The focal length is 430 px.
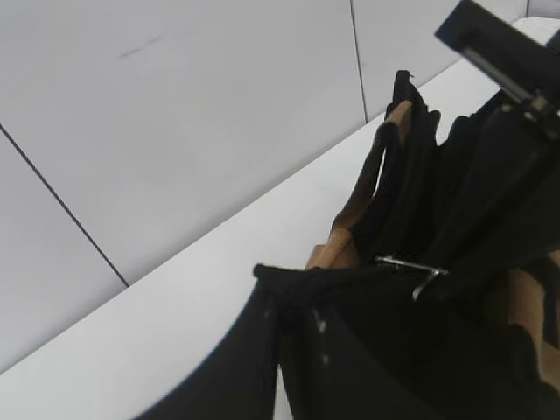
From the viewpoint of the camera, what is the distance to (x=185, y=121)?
503mm

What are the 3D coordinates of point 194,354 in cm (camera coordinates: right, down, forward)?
(-8.3, 14.9, 41.0)

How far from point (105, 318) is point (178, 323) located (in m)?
0.093

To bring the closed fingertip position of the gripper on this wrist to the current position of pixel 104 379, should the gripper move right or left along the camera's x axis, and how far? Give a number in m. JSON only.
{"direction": "left", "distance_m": 0.170}

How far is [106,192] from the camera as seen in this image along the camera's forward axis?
1.562 feet

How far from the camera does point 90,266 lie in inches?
19.58

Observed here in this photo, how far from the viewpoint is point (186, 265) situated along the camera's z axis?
510 millimetres

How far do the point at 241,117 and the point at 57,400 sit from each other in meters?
0.363

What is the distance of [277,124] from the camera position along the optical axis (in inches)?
23.43

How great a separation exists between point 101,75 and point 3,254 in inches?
7.98

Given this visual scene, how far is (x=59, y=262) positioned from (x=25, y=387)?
0.409ft

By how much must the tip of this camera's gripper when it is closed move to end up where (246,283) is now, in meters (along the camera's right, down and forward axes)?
(-0.042, 0.061, 0.349)

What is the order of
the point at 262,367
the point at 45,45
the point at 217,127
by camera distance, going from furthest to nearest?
the point at 217,127 → the point at 45,45 → the point at 262,367

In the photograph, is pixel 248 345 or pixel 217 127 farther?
pixel 217 127

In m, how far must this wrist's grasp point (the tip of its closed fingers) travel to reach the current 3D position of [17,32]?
0.380

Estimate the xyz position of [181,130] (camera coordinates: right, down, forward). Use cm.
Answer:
(-11.8, -7.9, 50.5)

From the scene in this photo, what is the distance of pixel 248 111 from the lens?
55.6 centimetres

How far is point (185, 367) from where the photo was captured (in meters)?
0.400

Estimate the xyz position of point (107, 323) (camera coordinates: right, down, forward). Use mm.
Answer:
(-191, 137, 471)

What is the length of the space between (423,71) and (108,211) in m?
0.565

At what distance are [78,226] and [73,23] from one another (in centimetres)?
20.9

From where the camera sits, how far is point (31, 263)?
0.453 metres

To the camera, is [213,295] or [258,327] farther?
[213,295]

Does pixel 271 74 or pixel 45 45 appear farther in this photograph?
pixel 271 74

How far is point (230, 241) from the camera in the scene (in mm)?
525

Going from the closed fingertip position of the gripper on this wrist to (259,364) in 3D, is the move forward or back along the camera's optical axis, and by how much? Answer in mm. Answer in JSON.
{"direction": "back", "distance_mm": 43}

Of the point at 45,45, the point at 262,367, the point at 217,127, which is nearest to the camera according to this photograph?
the point at 262,367
